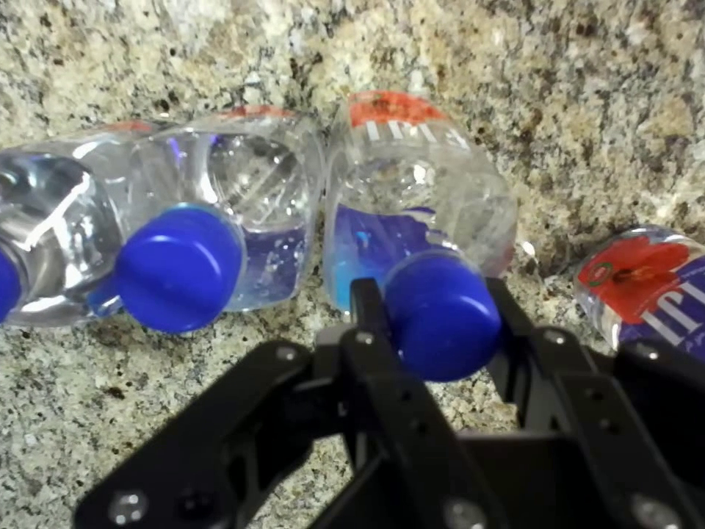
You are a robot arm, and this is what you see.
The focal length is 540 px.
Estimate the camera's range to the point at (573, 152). The point at (573, 152) sits 303 millimeters from the camera.
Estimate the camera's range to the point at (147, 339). The point at (147, 339) sits 343 millimeters from the camera.
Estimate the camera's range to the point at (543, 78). The point at (543, 78) sits 290 millimeters from the camera.
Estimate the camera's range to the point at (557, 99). The point at (557, 99) sits 293 millimeters from the camera.
